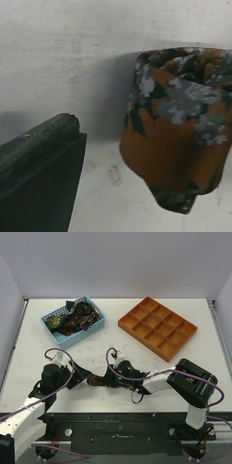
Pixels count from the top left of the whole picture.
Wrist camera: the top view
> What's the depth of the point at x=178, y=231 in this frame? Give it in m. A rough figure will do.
0.26 m
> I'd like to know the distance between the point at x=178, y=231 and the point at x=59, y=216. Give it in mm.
141 mm
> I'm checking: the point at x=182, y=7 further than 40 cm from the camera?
No
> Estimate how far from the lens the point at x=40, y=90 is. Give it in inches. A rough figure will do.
7 in
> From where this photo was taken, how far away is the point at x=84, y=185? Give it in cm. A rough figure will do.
21 cm
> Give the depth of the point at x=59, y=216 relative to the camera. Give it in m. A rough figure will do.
0.13 m
